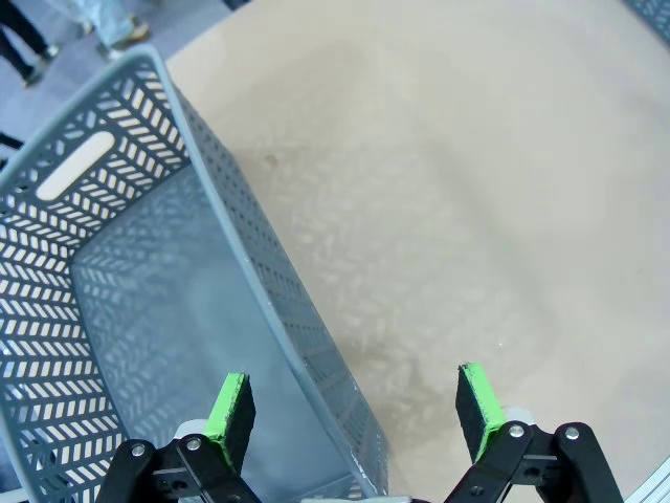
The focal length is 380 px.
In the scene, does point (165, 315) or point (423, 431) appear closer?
point (423, 431)

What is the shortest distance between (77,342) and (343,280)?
0.796 ft

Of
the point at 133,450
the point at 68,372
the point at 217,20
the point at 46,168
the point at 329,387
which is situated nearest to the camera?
the point at 133,450

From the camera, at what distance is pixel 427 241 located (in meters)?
0.263

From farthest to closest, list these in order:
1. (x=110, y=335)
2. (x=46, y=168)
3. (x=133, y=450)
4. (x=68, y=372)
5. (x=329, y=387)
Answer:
(x=110, y=335) → (x=68, y=372) → (x=46, y=168) → (x=329, y=387) → (x=133, y=450)

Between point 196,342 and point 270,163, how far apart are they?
15.2 centimetres

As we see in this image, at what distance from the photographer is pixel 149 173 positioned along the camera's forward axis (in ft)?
0.941

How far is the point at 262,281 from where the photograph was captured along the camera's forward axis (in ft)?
0.494

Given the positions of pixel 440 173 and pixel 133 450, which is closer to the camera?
pixel 133 450

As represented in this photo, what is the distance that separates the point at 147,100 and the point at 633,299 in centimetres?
38.7

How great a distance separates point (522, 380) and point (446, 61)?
0.854 ft

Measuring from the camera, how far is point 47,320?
254 mm

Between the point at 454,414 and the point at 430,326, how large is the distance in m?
0.065

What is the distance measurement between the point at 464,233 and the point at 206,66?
0.287 meters

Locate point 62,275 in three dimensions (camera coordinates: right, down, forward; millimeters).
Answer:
(-261, 21, 298)

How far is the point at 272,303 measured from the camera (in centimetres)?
14.7

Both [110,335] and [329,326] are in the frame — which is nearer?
[329,326]

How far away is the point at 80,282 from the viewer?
30.6 centimetres

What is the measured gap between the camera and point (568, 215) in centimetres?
24.6

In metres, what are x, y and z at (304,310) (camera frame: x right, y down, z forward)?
(-0.018, 0.034, 0.219)

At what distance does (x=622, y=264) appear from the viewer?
0.231 meters

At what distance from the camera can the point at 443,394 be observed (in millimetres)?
242

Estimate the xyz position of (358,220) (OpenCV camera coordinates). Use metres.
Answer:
(0.017, -0.023, 0.275)
